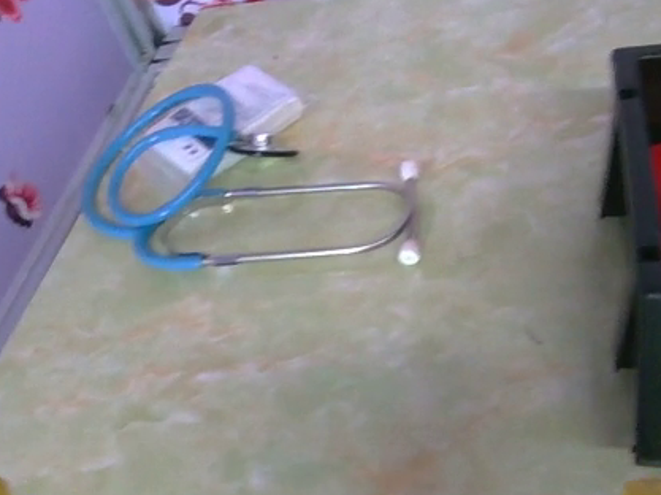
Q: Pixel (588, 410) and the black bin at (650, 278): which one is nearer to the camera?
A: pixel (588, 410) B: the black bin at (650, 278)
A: B: the black bin at (650, 278)
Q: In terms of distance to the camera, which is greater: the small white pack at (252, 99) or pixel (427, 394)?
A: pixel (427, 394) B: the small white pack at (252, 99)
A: B: the small white pack at (252, 99)
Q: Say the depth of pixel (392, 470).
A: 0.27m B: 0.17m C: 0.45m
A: A: 0.27m
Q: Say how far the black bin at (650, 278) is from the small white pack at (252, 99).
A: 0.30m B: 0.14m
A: A: 0.30m
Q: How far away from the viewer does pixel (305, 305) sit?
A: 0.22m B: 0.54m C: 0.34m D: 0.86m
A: C: 0.34m
